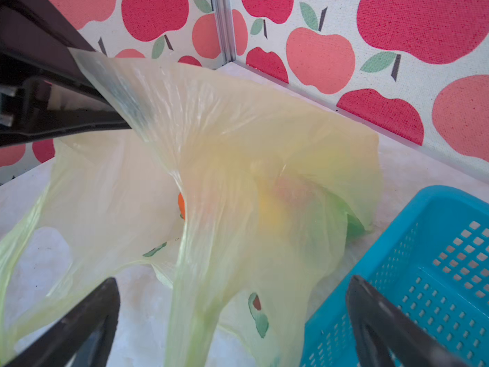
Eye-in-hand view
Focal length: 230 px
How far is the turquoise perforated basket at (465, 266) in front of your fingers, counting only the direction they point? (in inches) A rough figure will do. The turquoise perforated basket at (465, 266) is 5 in ahead.
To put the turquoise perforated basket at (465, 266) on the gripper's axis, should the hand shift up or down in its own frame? In gripper coordinates, the vertical direction toward the turquoise perforated basket at (465, 266) is down.
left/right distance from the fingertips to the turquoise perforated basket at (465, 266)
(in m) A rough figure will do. Just about 0.26 m right.
